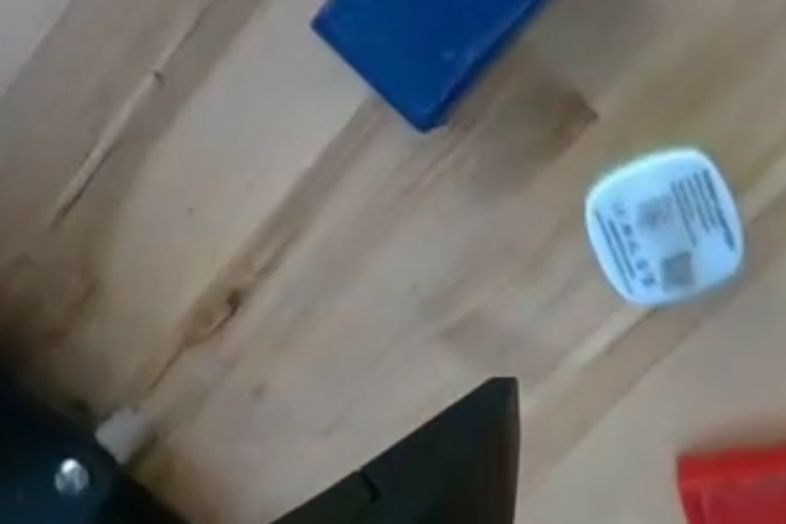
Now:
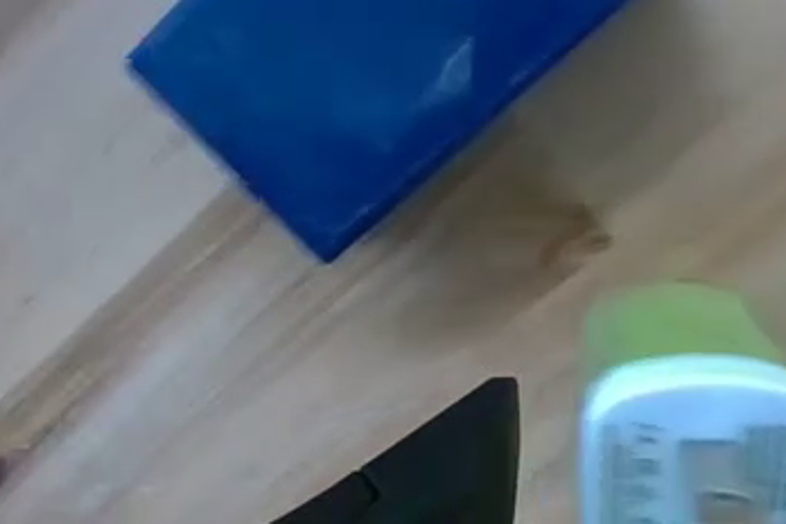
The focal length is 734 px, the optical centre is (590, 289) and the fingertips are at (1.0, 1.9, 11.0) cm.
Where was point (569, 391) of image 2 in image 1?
[579, 218]
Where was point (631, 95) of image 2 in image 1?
[599, 20]
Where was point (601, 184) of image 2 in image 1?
[588, 78]
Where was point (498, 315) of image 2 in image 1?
[532, 170]
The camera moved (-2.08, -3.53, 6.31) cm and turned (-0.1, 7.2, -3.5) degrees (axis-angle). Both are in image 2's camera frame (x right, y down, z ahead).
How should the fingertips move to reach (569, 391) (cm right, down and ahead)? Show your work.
Same point in image 1: (579, 218)
Lens distortion: small
With the camera's turn undone = (579, 218) rotated by (0.1, -7.2, 3.5) degrees = (491, 213)
Disparity in y = 213 − 391 = -178 px
Pixels from centre = 213 − 289 = -76 px
Depth = (focal length × move down − pixels from centre × move ahead) ÷ disparity = (734 × (-3.53) − (-76) × 6.31) ÷ (-178) = (-2591.02 − (-479.56)) ÷ (-178) = -2111.46 ÷ (-178) = 11.9 cm
Right of the camera = (x − centre x) × depth ÷ focal length = (569 − 590) × 11.9 ÷ 734 = -0.3 cm
Down from the camera = (y − centre y) × depth ÷ focal length = (391 − 289) × 11.9 ÷ 734 = 1.7 cm
From the fingertips = (right, down, depth) − fingertips = (-0.3, 1.7, 11.9) − (1.0, 1.9, 11.0) = (-1.3, -0.2, 0.9) cm
Between the fingers? maybe
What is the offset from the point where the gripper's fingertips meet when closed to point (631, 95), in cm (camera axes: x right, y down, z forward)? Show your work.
Same point in image 1: (599, 20)
Lens distortion: small
With the camera's turn undone = (599, 20) rotated by (0.1, -7.2, 3.5) degrees = (523, 15)
Disparity in x = 523 − 631 = -108 px
Pixels from centre = 523 − 590 = -67 px
Depth = (focal length × move right − pixels from centre × move ahead) ÷ disparity = (734 × (-2.08) − (-67) × 6.31) ÷ (-108) = (-1526.72 − (-422.77)) ÷ (-108) = -1103.95 ÷ (-108) = 10.2 cm
Right of the camera = (x − centre x) × depth ÷ focal length = (631 − 590) × 10.2 ÷ 734 = 0.6 cm
Down from the camera = (y − centre y) × depth ÷ focal length = (95 − 289) × 10.2 ÷ 734 = -2.7 cm
From the fingertips = (right, down, depth) − fingertips = (0.6, -2.7, 10.2) − (1.0, 1.9, 11.0) = (-0.4, -4.6, -0.8) cm
Between the fingers? no
